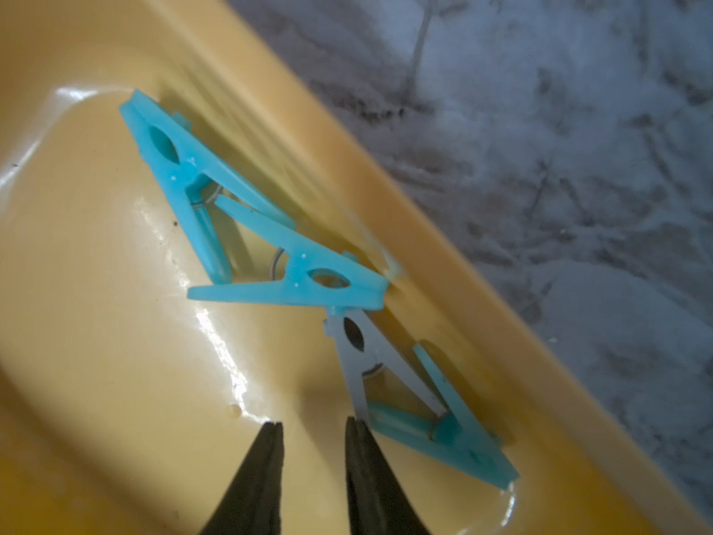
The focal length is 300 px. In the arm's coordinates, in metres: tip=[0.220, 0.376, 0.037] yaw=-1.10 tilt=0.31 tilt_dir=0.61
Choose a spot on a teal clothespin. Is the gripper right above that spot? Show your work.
Teal clothespin: at (186, 166)
Going straight down, the gripper lands at: (319, 404)
Gap right in the picture: about -0.038 m
Gap up in the picture: about 0.077 m
Picture right, in the arm's axes = (cos(yaw), sin(yaw)) = (cos(-1.10), sin(-1.10)) = (0.454, -0.891)
Picture up, in the arm's axes = (-sin(yaw), cos(yaw)) = (0.891, 0.454)
Move = gap right * picture right + gap up * picture up = -0.038 * (0.454, -0.891) + 0.077 * (0.891, 0.454) = (0.051, 0.069) m
New position = tip + move = (0.220, 0.376) + (0.051, 0.069) = (0.271, 0.445) m
Distance to move = sqrt(0.051^2 + 0.069^2) = 0.086 m
Lined up (within 0.02 m)? 0.086 >= 0.02, so no
